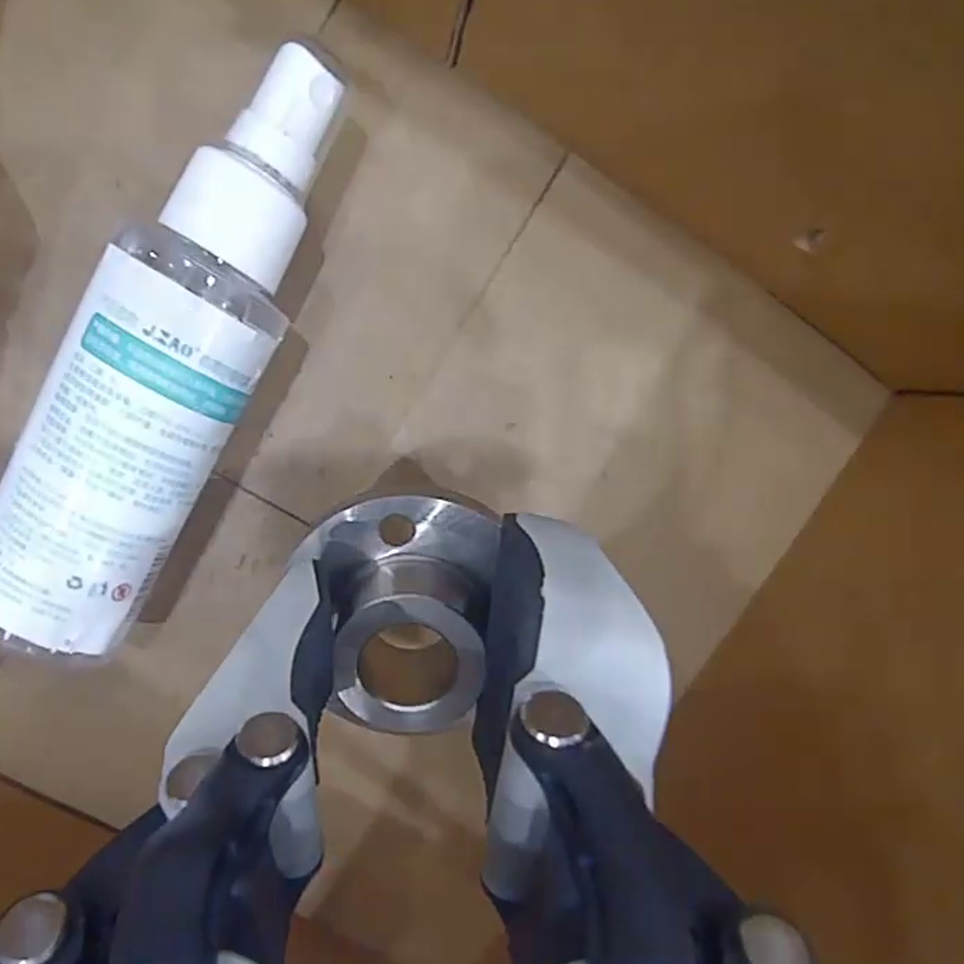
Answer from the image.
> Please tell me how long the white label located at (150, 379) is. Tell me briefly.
0.081 m end to end.
